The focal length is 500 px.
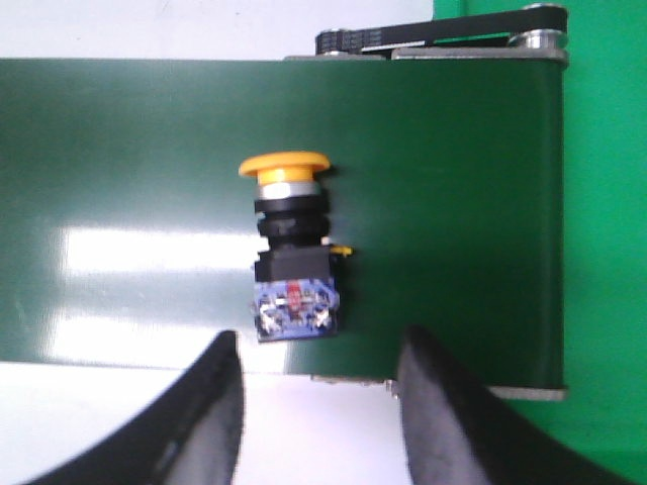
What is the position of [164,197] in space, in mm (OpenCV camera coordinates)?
(-72, -15, 231)

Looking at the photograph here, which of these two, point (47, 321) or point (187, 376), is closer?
point (187, 376)

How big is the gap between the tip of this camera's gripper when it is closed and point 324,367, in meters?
0.109

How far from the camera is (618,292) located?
0.251 m

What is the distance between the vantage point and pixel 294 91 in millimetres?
231

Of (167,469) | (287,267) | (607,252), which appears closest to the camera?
(167,469)

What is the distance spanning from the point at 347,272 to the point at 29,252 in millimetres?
147

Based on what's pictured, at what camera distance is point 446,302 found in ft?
0.724

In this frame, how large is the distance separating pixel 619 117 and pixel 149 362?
260 millimetres

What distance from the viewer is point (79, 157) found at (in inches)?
9.22

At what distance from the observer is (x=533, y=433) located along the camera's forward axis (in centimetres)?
7.1

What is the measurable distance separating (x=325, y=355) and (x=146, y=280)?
3.48 inches

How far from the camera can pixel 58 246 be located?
23.2cm

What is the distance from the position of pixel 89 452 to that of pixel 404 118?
19.2cm

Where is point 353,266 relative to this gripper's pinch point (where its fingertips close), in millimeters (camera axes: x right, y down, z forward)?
(12, -16, 107)

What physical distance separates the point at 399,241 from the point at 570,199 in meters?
0.097

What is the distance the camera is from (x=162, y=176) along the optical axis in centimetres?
23.2

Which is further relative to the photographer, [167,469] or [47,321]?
[47,321]

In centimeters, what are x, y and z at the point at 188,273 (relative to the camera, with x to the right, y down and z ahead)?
(-6.0, 1.9, 22.8)

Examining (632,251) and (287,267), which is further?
(632,251)

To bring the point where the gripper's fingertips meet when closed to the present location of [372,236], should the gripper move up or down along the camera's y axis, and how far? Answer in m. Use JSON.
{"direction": "up", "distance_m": 0.029}

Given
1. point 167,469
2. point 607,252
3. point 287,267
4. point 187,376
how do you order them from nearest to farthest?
1. point 167,469
2. point 187,376
3. point 287,267
4. point 607,252

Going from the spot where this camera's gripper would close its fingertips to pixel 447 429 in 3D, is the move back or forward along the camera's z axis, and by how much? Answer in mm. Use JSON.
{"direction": "back", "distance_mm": 37}

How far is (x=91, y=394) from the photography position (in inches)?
10.45

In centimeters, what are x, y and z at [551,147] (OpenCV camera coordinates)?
(10.3, -3.7, 22.4)

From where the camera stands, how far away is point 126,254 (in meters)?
0.230

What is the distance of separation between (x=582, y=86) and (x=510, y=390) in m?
0.158
